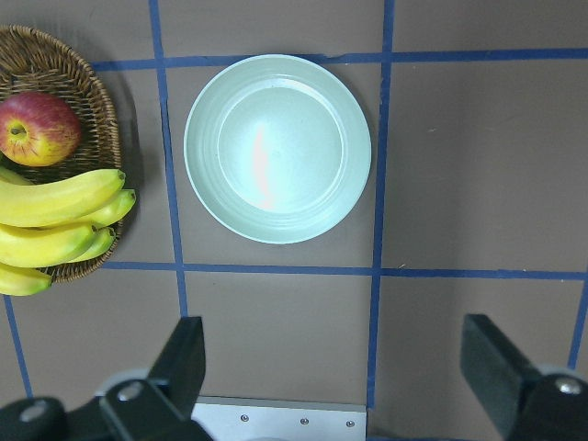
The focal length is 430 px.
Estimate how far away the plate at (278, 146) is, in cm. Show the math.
Real size ≈ 19.8 cm
Opposite edges: (277, 54), (277, 243)
Apparent size = 243 - 54 = 189 px
Distance from the camera = focal length · real size / apparent size = 430 · 19.8 / 189 = 45.0 cm
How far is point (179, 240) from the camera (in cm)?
51.8
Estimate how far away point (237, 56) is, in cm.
45.0
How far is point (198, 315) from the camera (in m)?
0.547
